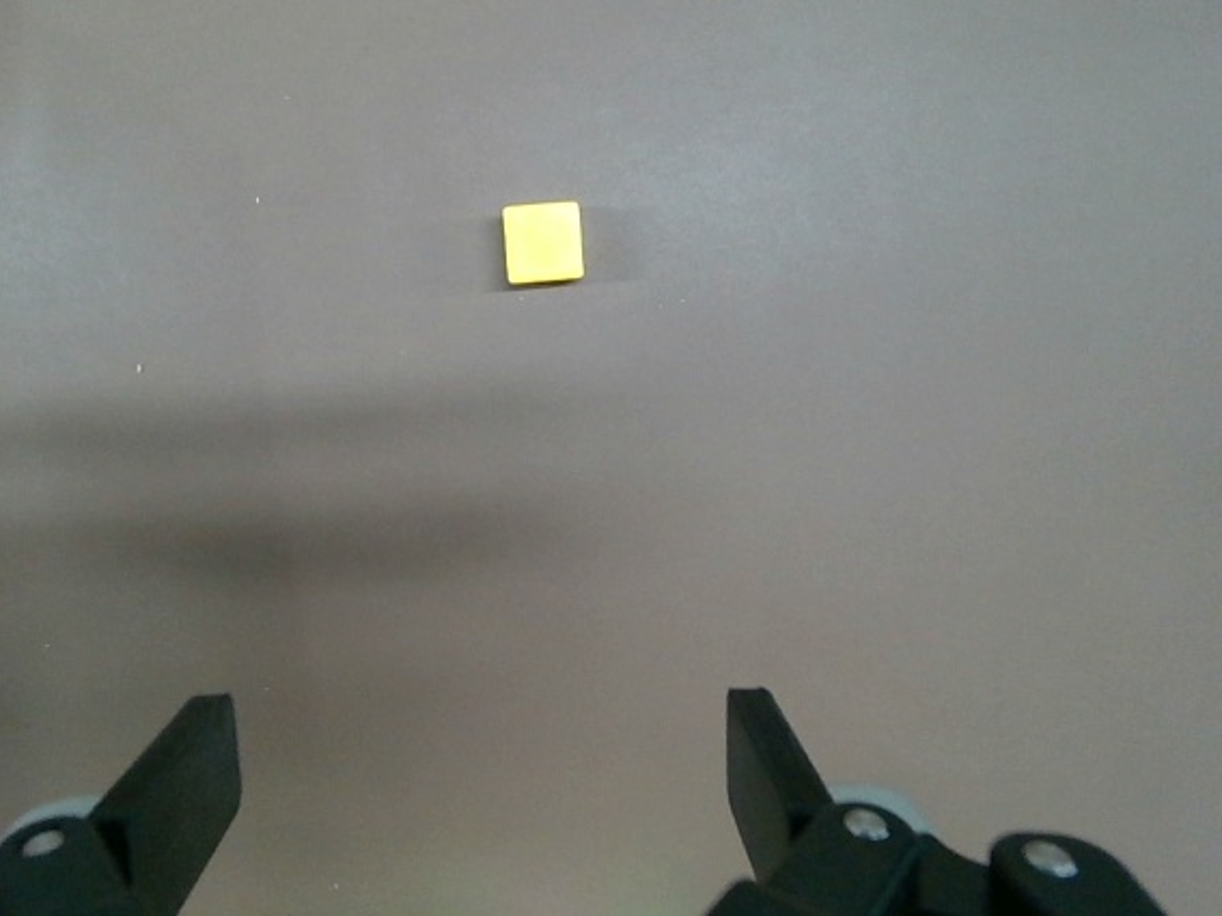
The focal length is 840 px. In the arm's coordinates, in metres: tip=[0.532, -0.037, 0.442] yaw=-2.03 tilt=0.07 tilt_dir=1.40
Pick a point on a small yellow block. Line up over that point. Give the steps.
Small yellow block: at (544, 253)
Spot straight below the gripper: (558, 400)
Offset right in the image ≈ -0.007 m
Offset up in the image ≈ 0.104 m
Image right, in the arm's axes = (cos(yaw), sin(yaw)) = (cos(-2.03), sin(-2.03)) = (-0.443, -0.896)
Image up, in the arm's axes = (-sin(yaw), cos(yaw)) = (0.896, -0.443)
Move = offset right × image right + offset up × image up = -0.007 × (-0.443, -0.896) + 0.104 × (0.896, -0.443) = (0.096, -0.040) m
Target = tip + move = (0.532, -0.037) + (0.096, -0.040) = (0.628, -0.077) m
Length of the move = √(0.096² + (-0.040)²) = 0.104 m
Already lined up (within 0.02 m)? 0.104 ≥ 0.02, so no
